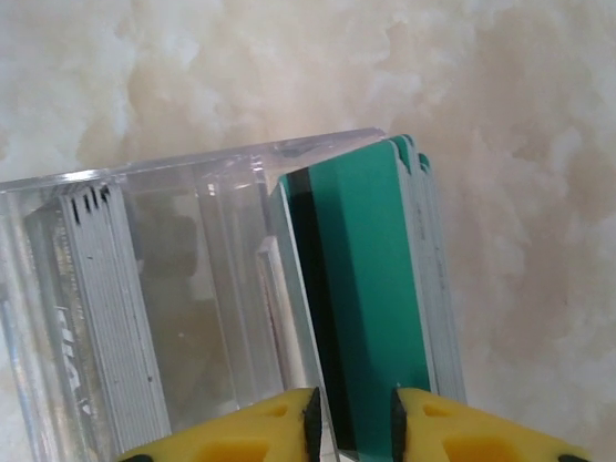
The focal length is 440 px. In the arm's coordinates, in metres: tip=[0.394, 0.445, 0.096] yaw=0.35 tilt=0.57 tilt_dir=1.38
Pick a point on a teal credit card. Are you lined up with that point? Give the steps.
Teal credit card: pixel (367, 295)
Where the gripper would land: (316, 367)
Gap right in the picture ≈ 0.007 m
Gap up in the picture ≈ 0.023 m
Picture right, in the arm's axes = (cos(yaw), sin(yaw)) = (cos(0.35), sin(0.35)) = (0.939, 0.343)
Picture up, in the arm's axes = (-sin(yaw), cos(yaw)) = (-0.343, 0.939)
Move = gap right × picture right + gap up × picture up = 0.007 × (0.939, 0.343) + 0.023 × (-0.343, 0.939) = (-0.001, 0.024) m
Goal = tip + move = (0.394, 0.445) + (-0.001, 0.024) = (0.393, 0.469) m
Length of the move = √((-0.001)² + 0.024²) = 0.024 m
Lined up (within 0.02 m)? 0.024 ≥ 0.02, so no
